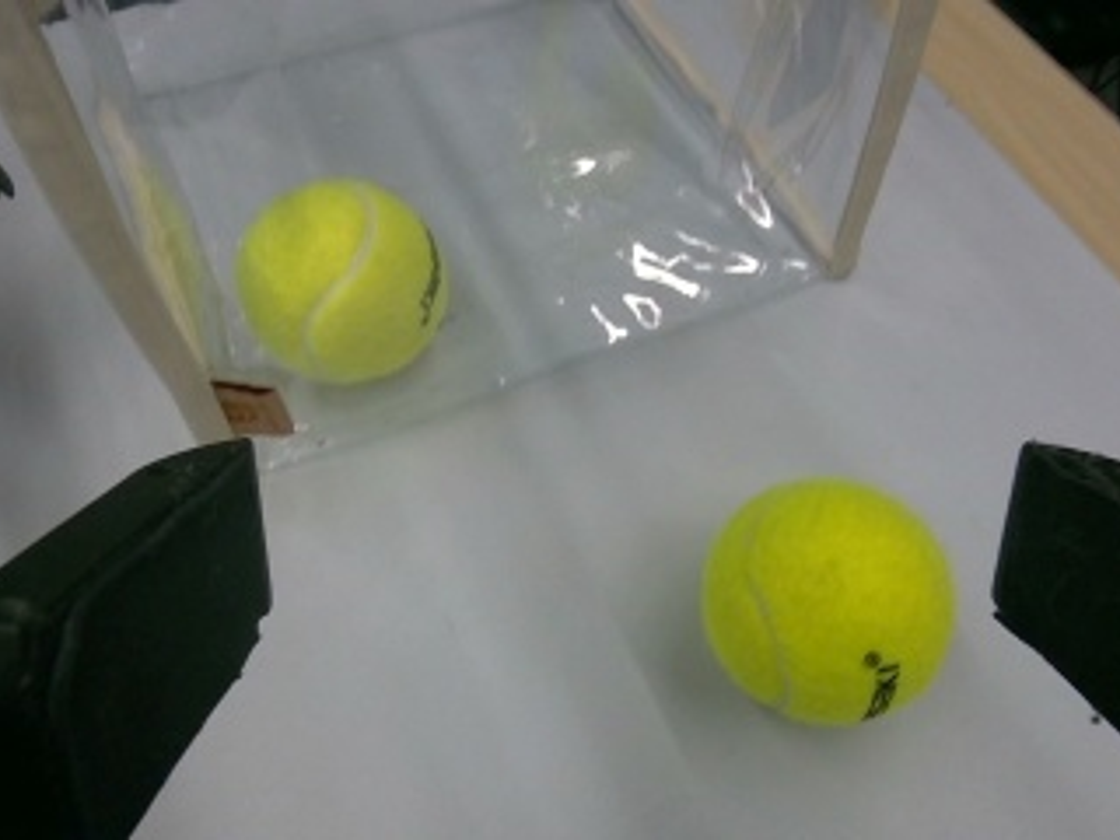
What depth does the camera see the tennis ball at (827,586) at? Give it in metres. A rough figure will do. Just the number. 0.18
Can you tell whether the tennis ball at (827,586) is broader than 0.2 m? no
